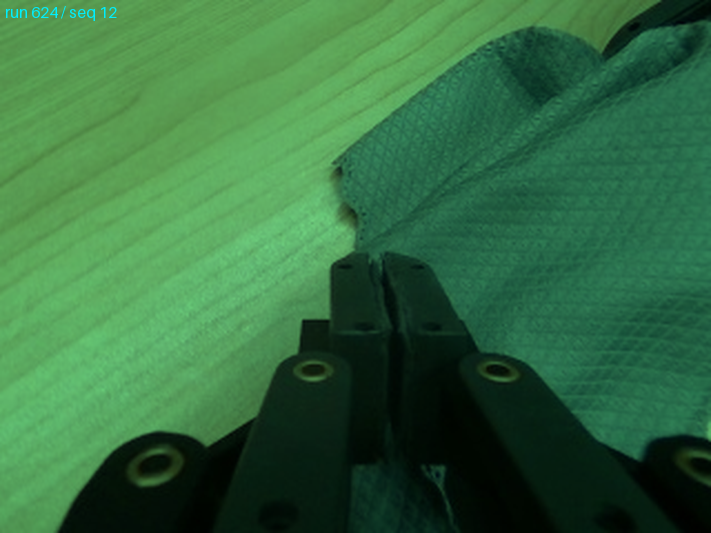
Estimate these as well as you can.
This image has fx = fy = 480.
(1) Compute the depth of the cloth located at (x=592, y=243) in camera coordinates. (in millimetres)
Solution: About 98 mm.
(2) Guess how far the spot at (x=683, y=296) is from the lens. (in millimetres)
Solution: 96 mm, roughly.
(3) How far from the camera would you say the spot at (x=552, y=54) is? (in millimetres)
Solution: That's 122 mm.
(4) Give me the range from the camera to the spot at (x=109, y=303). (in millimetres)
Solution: The camera is 111 mm from the spot at (x=109, y=303).
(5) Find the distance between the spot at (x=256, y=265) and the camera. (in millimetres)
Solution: It's roughly 119 mm from the lens.
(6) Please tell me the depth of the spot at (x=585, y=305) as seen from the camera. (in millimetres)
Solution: Around 96 mm.
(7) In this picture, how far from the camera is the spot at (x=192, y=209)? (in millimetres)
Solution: About 124 mm from the camera.
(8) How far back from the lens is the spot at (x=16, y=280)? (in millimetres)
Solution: Somewhere near 111 mm.
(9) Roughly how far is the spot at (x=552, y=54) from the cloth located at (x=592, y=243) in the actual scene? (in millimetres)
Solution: roughly 53 mm
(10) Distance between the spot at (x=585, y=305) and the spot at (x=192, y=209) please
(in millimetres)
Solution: Roughly 95 mm.
